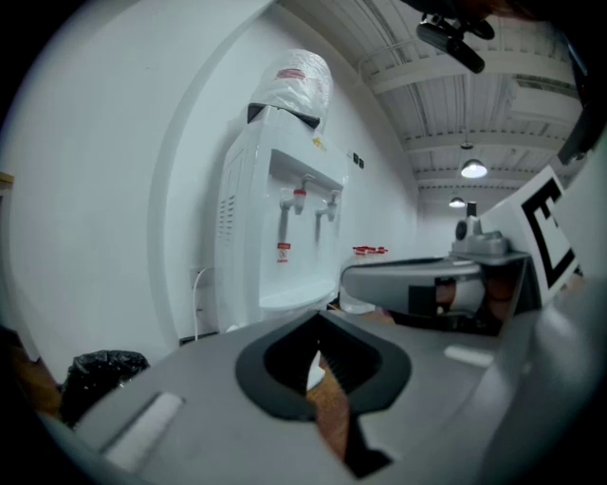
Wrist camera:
> What depth does the camera see the spot at pixel <197, 269> at?
~47.5 centimeters
> which one closer to camera, the spot at pixel <396, 240> or the spot at pixel <409, 234>?
the spot at pixel <396, 240>
> Of the spot at pixel <331, 245> and the spot at pixel <399, 131>, is the latter farther from the camera? (yes/no)
yes
> Looking at this photo, is the spot at pixel <250, 147> farther from the camera than the spot at pixel <285, 174>? (yes/no)
no
